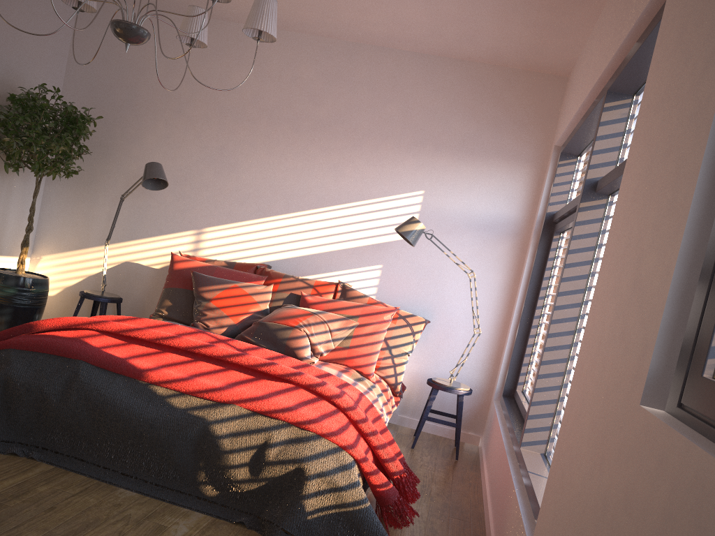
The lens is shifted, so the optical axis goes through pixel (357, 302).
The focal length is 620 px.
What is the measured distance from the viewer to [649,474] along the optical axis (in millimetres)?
1147

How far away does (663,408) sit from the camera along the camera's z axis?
1.28m

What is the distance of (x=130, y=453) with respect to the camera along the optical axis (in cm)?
283

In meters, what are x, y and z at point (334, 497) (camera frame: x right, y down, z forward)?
(-0.10, 0.82, 2.61)

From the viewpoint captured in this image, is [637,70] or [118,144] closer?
[637,70]

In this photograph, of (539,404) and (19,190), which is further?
(19,190)

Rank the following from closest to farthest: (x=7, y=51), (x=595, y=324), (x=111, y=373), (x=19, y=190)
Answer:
(x=595, y=324), (x=111, y=373), (x=7, y=51), (x=19, y=190)

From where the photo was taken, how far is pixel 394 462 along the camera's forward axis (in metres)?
2.96

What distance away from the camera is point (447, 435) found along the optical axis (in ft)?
16.1

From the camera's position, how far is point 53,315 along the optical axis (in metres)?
5.47

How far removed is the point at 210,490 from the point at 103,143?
12.2 feet

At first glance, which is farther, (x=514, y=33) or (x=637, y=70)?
(x=514, y=33)

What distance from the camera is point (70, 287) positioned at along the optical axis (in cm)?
543

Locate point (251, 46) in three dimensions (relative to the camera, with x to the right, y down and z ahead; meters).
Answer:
(-0.88, -2.10, 5.08)

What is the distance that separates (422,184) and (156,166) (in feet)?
6.64

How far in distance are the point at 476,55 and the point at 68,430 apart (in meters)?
3.76

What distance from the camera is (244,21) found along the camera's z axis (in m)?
5.04

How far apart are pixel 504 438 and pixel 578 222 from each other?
129cm

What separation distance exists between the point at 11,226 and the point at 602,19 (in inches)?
185

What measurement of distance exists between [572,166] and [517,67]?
0.91m

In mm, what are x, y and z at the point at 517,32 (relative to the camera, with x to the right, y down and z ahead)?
(1056, -1778, 4075)

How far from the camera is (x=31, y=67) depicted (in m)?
4.98

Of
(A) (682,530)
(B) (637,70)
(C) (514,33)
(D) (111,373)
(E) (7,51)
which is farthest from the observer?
(E) (7,51)
